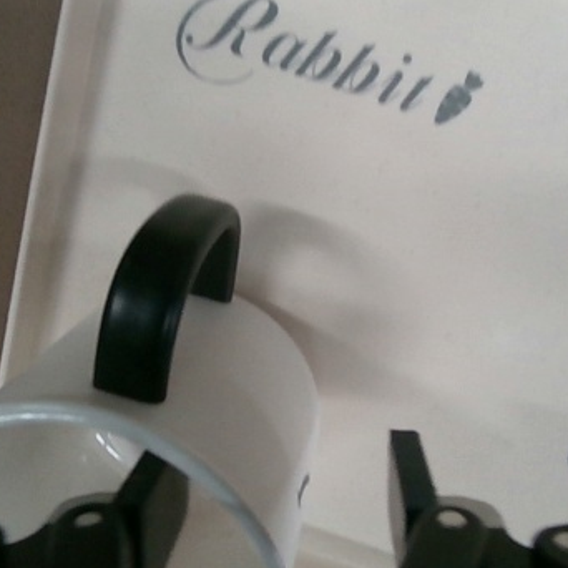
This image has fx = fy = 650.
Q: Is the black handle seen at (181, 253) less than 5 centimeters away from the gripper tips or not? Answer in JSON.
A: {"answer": false}
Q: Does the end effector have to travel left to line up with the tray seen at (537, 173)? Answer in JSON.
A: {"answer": false}
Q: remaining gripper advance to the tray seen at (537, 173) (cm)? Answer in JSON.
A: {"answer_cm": 2.7}
